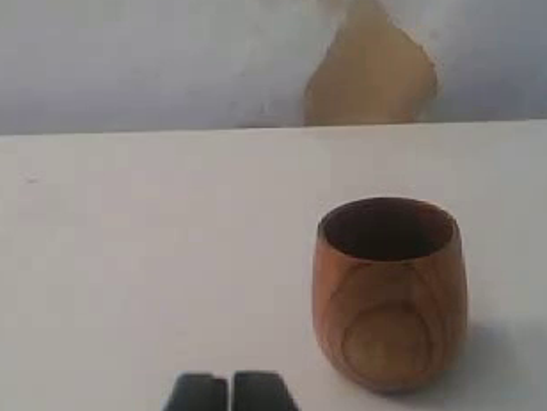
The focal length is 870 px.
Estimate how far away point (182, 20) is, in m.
0.791
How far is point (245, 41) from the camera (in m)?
0.795
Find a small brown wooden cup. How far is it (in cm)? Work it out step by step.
Position in the image: (388, 285)
Opposite edges: (389, 198), (389, 392)
Size in pixels = 392 - 198 = 194 px
Real size ~ 9.6 cm
Depth = focal length * real size / size in pixels = 870 * 9.6 / 194 = 43.1 cm
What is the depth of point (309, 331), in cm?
48.4
